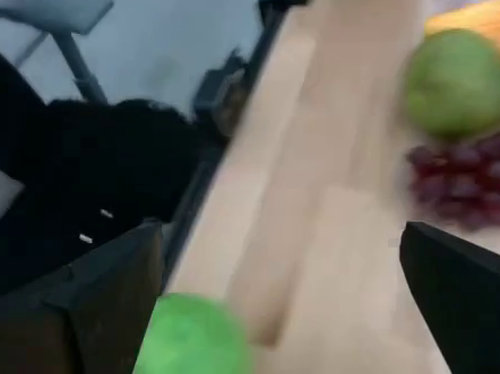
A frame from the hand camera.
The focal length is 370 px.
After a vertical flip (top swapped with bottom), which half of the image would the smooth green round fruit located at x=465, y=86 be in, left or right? Right.
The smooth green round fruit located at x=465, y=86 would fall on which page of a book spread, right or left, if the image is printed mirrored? Left.
